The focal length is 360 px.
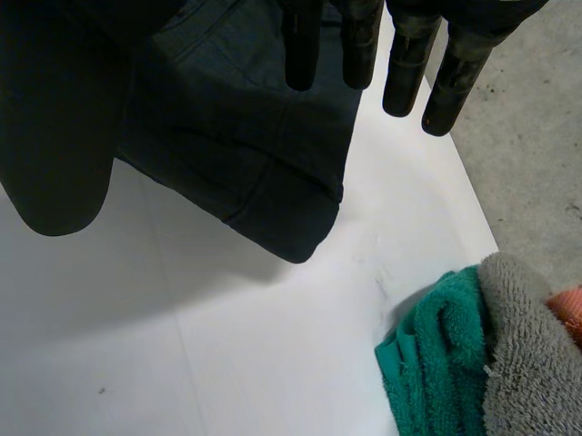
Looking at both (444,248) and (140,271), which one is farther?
(444,248)

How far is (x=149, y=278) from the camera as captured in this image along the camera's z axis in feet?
0.45

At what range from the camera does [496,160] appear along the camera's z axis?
1.770ft

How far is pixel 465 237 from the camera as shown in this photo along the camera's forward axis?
435 millimetres

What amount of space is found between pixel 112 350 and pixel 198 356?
0.03 m

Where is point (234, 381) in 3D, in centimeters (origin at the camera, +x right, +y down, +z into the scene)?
(-2.2, 6.8, 14.7)

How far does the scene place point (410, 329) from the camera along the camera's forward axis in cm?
22.4

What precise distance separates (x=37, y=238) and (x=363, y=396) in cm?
17.6

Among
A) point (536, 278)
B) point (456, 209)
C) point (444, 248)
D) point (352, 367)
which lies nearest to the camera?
point (352, 367)

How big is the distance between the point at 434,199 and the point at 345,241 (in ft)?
0.67

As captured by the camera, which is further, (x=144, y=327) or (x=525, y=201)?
(x=525, y=201)

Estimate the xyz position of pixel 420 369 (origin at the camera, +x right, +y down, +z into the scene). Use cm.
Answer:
(7.7, 9.0, 20.7)

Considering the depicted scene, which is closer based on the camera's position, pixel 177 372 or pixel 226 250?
pixel 177 372

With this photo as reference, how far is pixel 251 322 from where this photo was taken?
0.16m

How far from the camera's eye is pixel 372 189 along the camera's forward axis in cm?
29.4

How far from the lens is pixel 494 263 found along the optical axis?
0.27 metres

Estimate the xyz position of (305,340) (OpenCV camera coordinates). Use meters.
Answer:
(0.009, 0.064, 0.183)

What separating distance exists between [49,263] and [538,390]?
201 mm

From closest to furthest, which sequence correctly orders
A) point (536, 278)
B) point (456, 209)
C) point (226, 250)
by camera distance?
point (226, 250) → point (536, 278) → point (456, 209)

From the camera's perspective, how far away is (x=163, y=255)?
0.14m

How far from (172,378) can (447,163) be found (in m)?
0.47

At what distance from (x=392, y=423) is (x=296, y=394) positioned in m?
0.08

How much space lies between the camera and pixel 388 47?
0.48 m
